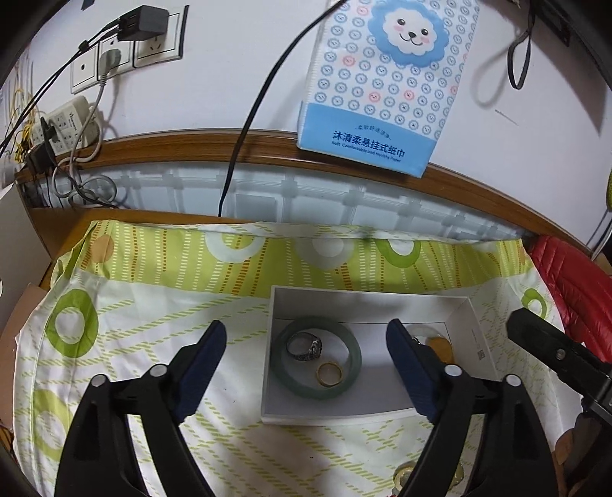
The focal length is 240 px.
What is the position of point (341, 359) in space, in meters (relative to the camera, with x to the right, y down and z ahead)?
(0.027, 0.081, 0.178)

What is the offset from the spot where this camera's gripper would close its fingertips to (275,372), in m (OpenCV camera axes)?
(-0.025, 0.051, 0.032)

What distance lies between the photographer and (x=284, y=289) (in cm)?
17.1

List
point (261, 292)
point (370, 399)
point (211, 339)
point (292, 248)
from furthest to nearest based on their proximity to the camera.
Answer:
point (292, 248) > point (261, 292) > point (370, 399) > point (211, 339)

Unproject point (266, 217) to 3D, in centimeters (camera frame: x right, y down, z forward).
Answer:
(-6.8, -6.8, 37.4)

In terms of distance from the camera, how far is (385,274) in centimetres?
24.6

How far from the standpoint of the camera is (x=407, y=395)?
0.530ft

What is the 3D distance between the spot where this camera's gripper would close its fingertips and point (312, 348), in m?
0.060

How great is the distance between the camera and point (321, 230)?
0.275 meters

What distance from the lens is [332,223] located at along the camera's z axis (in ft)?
1.246

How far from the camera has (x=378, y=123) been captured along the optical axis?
19.6cm

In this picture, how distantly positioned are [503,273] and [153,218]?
540 mm

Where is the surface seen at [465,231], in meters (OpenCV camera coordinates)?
(0.293, -0.053, 0.369)

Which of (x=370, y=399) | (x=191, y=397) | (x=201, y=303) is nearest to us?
(x=191, y=397)

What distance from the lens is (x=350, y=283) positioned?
0.775 ft

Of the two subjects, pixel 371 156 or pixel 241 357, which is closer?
pixel 241 357

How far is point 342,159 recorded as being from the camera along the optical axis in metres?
0.263

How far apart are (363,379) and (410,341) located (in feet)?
0.329

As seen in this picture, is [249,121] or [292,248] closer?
[249,121]

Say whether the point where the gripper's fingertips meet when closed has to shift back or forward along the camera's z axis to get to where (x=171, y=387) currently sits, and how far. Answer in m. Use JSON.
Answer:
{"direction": "back", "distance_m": 0.069}

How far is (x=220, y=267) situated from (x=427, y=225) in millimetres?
335

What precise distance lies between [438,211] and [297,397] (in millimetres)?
349

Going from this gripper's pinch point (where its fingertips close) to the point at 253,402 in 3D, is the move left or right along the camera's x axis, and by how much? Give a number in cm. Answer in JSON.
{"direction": "left", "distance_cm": 3.9}

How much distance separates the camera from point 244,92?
0.773 feet

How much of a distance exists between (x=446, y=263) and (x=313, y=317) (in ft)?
0.643

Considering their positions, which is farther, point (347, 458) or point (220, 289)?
point (220, 289)

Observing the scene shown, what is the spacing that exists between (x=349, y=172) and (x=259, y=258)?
15.2 centimetres
